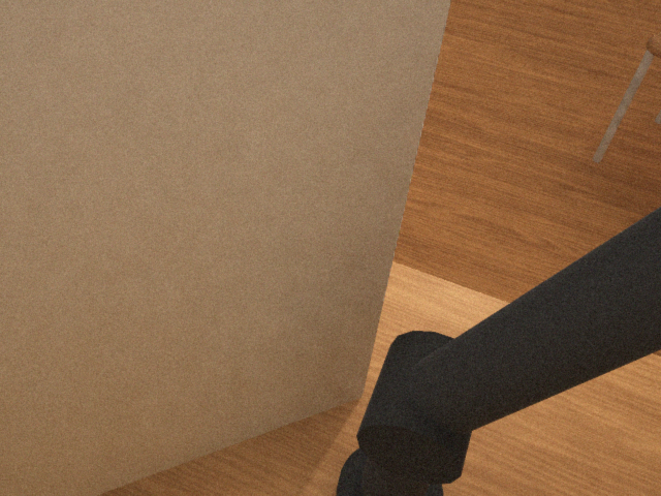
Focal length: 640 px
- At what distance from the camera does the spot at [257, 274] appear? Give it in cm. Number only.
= 43.7
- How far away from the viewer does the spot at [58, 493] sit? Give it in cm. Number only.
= 54.3
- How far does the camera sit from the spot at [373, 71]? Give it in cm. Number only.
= 34.9
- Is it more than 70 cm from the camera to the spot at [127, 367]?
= Nope.
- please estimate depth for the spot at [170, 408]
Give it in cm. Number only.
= 51.8
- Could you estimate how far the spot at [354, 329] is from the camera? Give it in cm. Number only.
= 54.9
